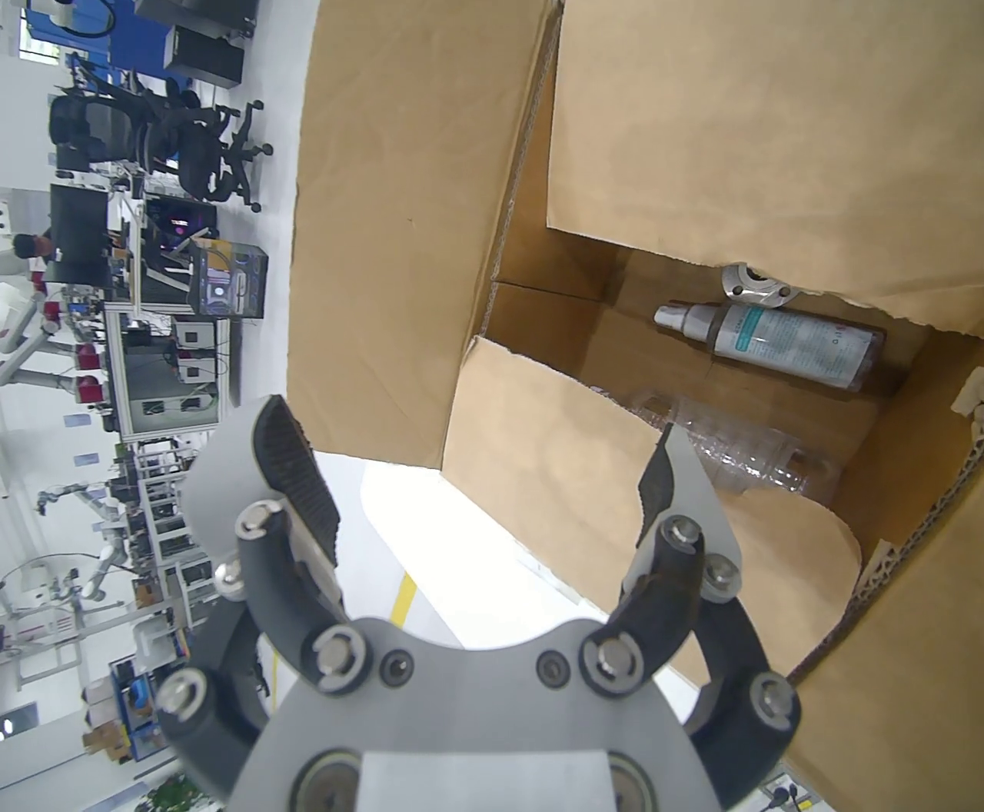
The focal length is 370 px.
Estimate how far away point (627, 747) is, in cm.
5.1
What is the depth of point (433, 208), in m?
0.23
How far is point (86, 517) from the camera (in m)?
3.98
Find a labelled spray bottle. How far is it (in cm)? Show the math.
Position in the image: (777, 344)
Endpoints: (758, 366), (773, 309)
Size in pixels = sqrt((773 - 758)^2 + (366 - 309)^2) = 59 px
Real size ≈ 3.8 cm
Depth = focal length * real size / size in pixels = 370 * 3.8 / 59 = 23.8 cm
